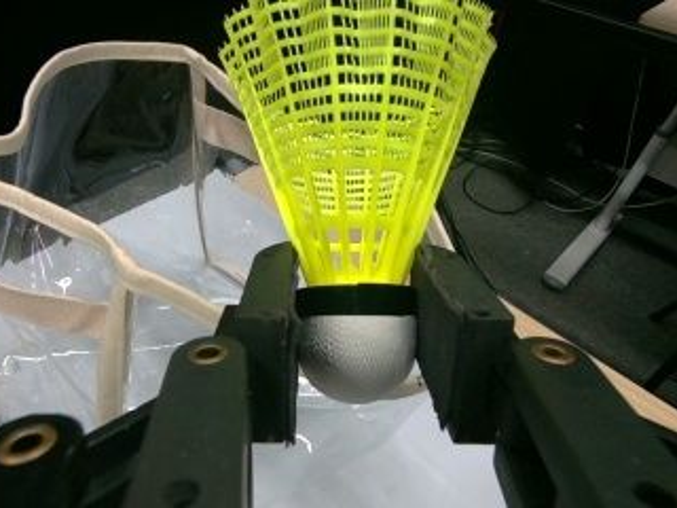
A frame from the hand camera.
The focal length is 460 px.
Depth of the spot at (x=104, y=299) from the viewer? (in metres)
Roughly 0.400 m.
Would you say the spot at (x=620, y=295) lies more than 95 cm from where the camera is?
Yes.
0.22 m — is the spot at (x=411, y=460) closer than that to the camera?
No.
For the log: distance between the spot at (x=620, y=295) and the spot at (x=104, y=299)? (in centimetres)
Roughly 142.1 cm.
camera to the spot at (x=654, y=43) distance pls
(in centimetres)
Roughly 78.1 cm.
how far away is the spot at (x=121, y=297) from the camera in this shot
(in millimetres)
Roughly 170 mm.
